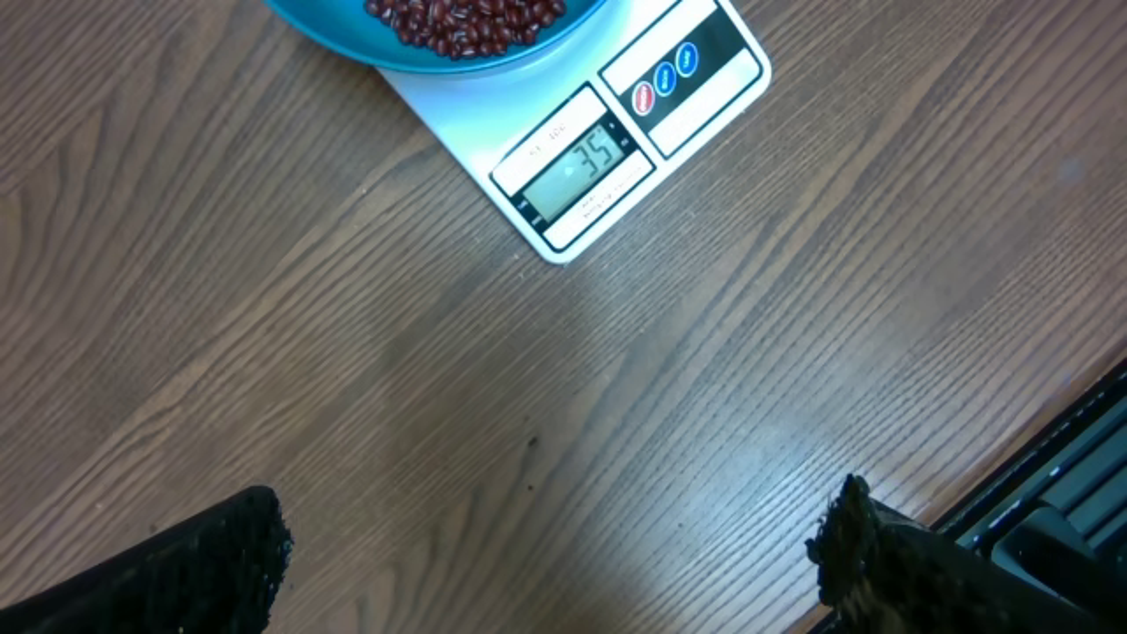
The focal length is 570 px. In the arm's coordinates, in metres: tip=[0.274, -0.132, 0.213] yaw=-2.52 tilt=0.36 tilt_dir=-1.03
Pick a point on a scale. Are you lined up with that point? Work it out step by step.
Scale: pixel (569, 125)
Going straight down, the gripper lands at: (551, 339)
Error right in the picture: about 0.007 m
Error up in the picture: about 0.109 m
Picture right, in the arm's axes = (cos(yaw), sin(yaw)) = (cos(-2.52), sin(-2.52)) = (-0.813, -0.582)
Picture up, in the arm's axes = (-sin(yaw), cos(yaw)) = (0.582, -0.813)
Move = error right * picture right + error up * picture up = 0.007 * (-0.813, -0.582) + 0.109 * (0.582, -0.813) = (0.058, -0.093) m
Goal = tip + move = (0.274, -0.132) + (0.058, -0.093) = (0.332, -0.225) m
Length of the move = sqrt(0.058^2 + (-0.093)^2) = 0.110 m
Lined up (within 0.02 m)? 0.110 >= 0.02, so no
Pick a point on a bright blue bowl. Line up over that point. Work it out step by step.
Bright blue bowl: pixel (323, 25)
Going straight down, the gripper lands at: (551, 339)
Error right in the picture: about -0.089 m
Error up in the picture: about 0.130 m
Picture right, in the arm's axes = (cos(yaw), sin(yaw)) = (cos(-2.52), sin(-2.52)) = (-0.813, -0.582)
Picture up, in the arm's axes = (-sin(yaw), cos(yaw)) = (0.582, -0.813)
Move = error right * picture right + error up * picture up = -0.089 * (-0.813, -0.582) + 0.130 * (0.582, -0.813) = (0.148, -0.054) m
Goal = tip + move = (0.274, -0.132) + (0.148, -0.054) = (0.422, -0.186) m
Length of the move = sqrt(0.148^2 + (-0.054)^2) = 0.158 m
Lined up before moving (within 0.02 m)? 0.158 >= 0.02, so no
